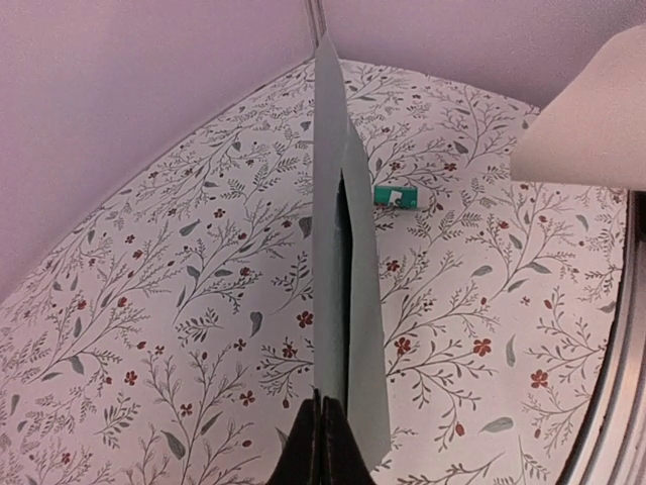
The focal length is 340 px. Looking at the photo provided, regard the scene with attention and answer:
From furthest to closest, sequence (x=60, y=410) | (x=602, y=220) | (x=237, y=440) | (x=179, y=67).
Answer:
(x=179, y=67)
(x=602, y=220)
(x=60, y=410)
(x=237, y=440)

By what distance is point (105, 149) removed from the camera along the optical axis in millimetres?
503

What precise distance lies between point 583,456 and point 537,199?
0.301 meters

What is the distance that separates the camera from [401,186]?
42.4 centimetres

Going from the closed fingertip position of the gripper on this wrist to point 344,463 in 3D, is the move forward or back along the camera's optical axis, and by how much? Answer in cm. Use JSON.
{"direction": "back", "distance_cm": 3.2}

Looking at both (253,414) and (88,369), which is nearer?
(253,414)

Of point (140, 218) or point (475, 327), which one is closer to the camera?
point (475, 327)

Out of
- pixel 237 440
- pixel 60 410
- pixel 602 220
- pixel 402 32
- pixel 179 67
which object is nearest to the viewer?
pixel 237 440

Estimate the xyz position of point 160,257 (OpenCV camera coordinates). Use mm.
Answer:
(-203, 25, 409)

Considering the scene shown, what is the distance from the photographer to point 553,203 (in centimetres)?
36.5

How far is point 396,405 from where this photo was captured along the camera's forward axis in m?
0.258

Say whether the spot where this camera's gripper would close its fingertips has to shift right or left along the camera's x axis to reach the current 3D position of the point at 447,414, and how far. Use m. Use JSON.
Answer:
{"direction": "right", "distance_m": 0.105}

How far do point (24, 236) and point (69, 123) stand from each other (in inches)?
7.99

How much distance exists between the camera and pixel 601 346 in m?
0.245

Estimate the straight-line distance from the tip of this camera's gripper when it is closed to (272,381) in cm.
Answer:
21.4

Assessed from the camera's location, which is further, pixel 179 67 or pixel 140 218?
pixel 179 67

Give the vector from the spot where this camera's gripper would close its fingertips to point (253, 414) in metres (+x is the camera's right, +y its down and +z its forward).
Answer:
(-0.058, 0.102, 0.176)

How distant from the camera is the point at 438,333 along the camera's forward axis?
292 mm

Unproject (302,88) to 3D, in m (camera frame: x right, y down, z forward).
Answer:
(-0.036, -0.301, 0.651)

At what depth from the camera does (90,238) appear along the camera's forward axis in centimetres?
46.2

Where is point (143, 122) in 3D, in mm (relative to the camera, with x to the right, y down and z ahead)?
(-317, -207, 542)

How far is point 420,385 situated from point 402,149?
0.328 metres

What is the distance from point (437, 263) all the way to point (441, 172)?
14.8 cm

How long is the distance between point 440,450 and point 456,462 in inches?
0.68

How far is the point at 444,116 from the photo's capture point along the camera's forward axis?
516 millimetres

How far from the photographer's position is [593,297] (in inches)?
10.95

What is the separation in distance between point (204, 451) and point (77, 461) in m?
0.158
